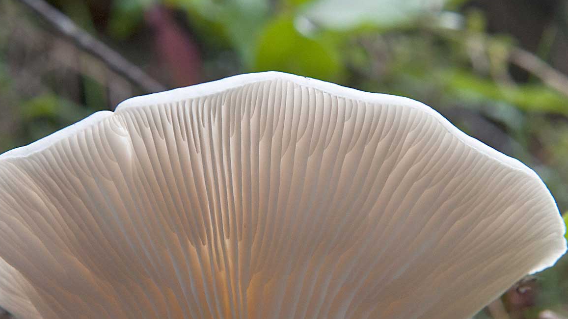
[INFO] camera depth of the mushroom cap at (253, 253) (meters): 0.10
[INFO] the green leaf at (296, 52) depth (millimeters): 201
